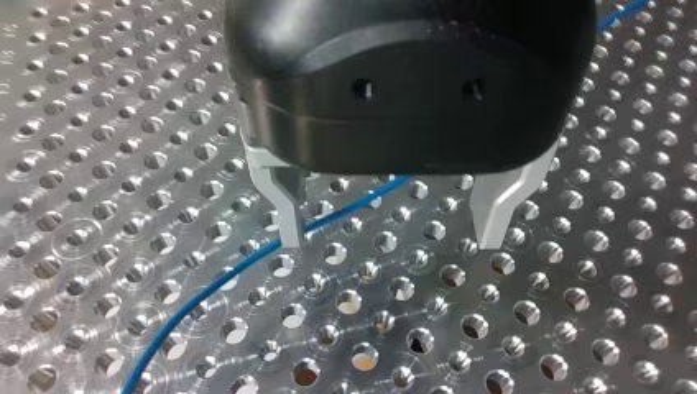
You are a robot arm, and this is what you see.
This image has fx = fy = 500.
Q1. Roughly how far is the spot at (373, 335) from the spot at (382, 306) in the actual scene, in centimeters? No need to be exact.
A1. 1 cm

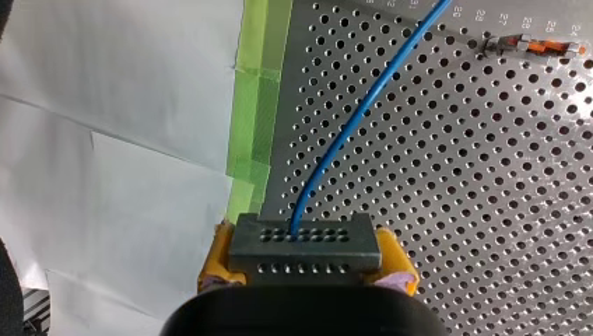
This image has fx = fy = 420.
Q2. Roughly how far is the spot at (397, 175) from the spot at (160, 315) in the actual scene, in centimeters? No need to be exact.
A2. 38 cm

